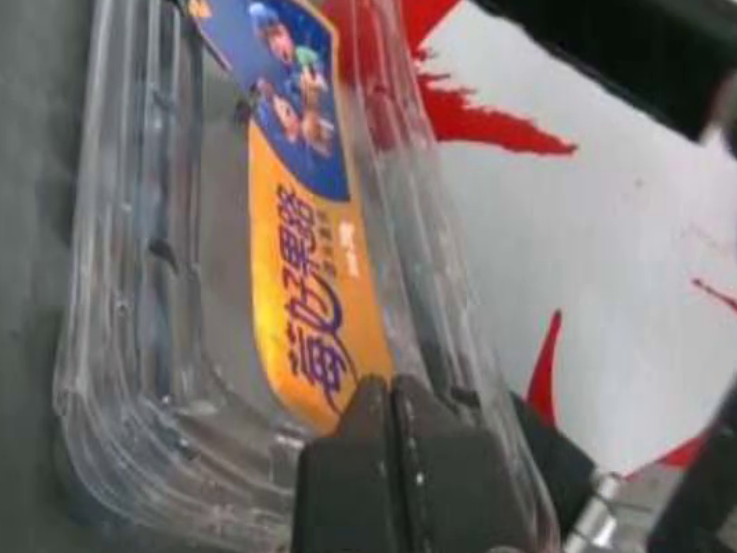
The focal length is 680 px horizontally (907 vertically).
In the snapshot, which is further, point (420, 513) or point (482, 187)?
point (482, 187)

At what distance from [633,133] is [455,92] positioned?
0.08 m

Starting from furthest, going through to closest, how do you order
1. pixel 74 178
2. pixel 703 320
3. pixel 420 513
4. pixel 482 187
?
pixel 482 187 > pixel 703 320 > pixel 74 178 > pixel 420 513

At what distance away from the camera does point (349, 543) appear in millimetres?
103

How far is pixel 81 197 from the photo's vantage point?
6.39 inches

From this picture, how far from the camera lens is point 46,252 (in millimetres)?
144

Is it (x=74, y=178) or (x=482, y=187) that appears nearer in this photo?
(x=74, y=178)

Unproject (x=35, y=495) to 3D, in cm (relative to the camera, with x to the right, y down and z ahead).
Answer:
(-6.0, 2.9, 11.5)

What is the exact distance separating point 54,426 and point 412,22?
234mm

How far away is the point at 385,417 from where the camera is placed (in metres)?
0.14

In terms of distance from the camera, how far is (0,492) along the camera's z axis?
10.9 cm

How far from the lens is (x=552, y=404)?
27.1 cm

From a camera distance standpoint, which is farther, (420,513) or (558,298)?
(558,298)

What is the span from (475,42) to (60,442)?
0.739ft

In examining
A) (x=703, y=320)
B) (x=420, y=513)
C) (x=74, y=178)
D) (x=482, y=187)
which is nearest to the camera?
(x=420, y=513)

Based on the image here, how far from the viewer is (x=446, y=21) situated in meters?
0.31

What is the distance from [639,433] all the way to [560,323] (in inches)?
1.68

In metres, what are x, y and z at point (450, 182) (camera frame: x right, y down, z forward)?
(0.035, -0.030, 0.298)

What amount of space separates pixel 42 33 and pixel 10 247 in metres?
0.06

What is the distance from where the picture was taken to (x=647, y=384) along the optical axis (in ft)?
0.83

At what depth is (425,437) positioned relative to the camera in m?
0.12

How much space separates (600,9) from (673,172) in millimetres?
168

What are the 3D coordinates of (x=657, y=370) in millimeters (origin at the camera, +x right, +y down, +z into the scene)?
(107, 27, 252)
